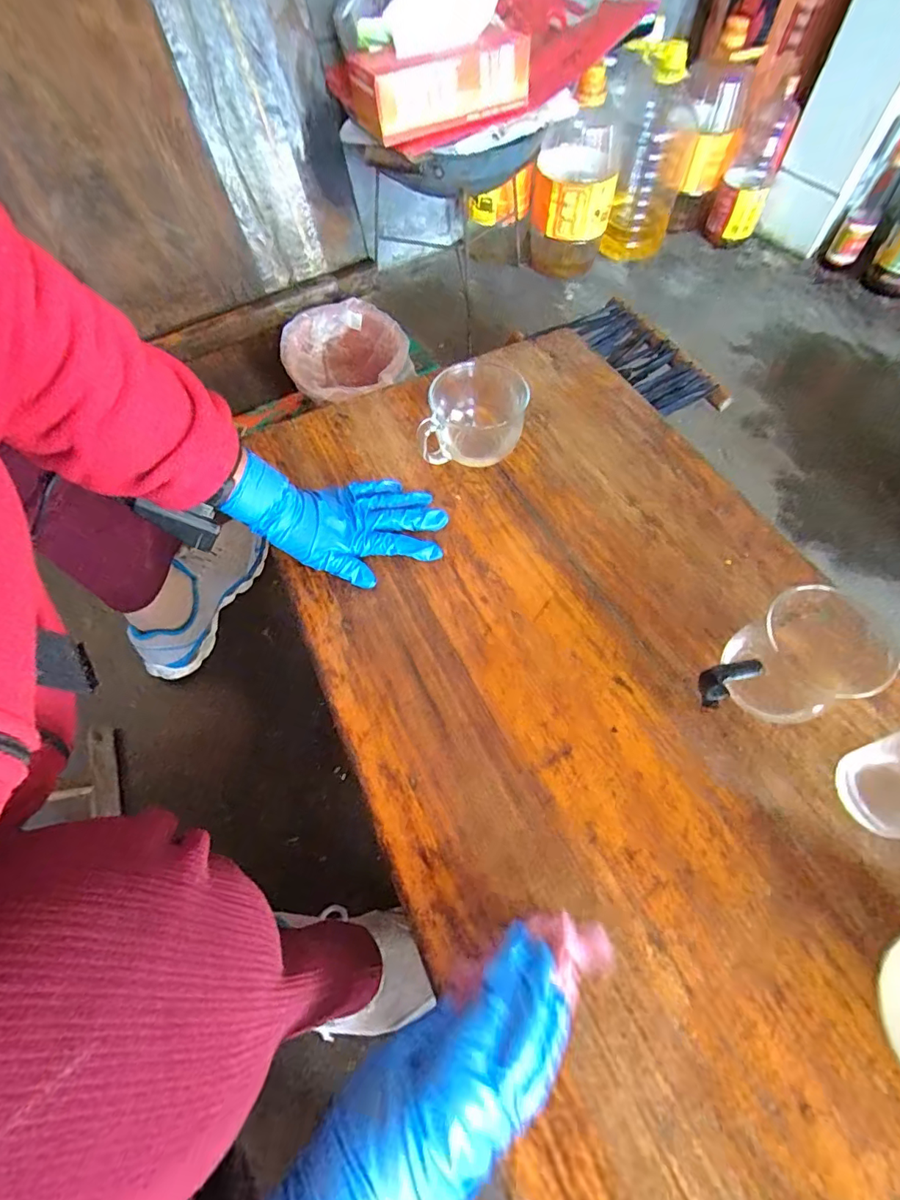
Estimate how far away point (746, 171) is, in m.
0.98
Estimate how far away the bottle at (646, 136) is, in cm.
101.0
